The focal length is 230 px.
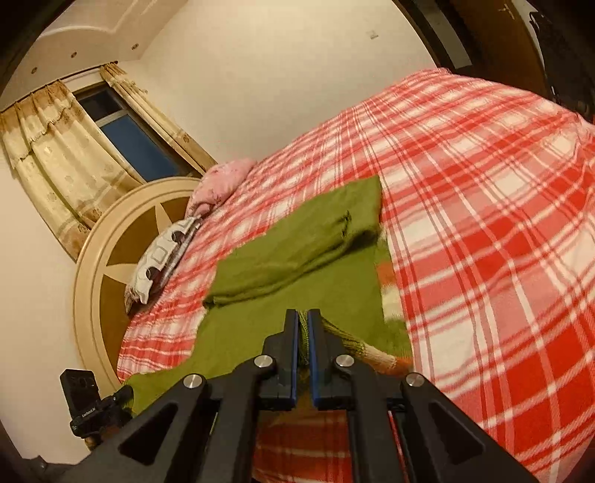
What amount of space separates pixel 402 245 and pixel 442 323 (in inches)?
4.91

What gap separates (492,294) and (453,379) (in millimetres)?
83

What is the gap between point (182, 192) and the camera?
1575 millimetres

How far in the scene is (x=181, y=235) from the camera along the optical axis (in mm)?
1112

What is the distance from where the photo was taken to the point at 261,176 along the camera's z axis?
112.1 cm

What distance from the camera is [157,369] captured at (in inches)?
19.09

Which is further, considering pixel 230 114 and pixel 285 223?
pixel 230 114

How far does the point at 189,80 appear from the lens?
1544mm

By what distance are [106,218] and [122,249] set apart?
23.1 cm

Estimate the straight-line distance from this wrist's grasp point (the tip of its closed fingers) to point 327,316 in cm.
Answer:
15.3

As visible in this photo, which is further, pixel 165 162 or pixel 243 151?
pixel 243 151

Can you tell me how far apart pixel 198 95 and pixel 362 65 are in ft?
5.173

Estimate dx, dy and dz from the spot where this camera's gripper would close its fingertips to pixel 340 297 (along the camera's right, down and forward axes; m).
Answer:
(0.048, 0.017, 0.149)

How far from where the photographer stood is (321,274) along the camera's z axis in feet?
1.084

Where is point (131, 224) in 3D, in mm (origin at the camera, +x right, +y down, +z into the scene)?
(-1074, -191, 1155)

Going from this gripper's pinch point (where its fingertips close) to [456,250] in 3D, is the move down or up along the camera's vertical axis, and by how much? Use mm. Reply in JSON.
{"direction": "up", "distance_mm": 41}

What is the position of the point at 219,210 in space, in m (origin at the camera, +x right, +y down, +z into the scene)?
(-0.459, -0.249, 1.218)

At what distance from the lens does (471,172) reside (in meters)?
0.263

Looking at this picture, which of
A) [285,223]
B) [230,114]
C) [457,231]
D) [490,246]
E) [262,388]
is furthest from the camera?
[230,114]

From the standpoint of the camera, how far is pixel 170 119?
5.489 feet

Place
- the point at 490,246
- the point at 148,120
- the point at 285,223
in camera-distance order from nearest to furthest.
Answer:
1. the point at 490,246
2. the point at 285,223
3. the point at 148,120

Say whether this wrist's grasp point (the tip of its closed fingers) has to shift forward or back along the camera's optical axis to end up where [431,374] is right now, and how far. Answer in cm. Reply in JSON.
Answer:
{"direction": "forward", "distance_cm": 2.3}

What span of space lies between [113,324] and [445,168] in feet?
4.795

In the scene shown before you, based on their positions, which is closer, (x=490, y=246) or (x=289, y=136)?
(x=490, y=246)

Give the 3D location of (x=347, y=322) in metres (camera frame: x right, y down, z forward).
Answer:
(0.054, 0.077, 0.247)

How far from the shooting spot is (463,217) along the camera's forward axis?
0.765 ft

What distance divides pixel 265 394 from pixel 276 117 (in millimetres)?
2217
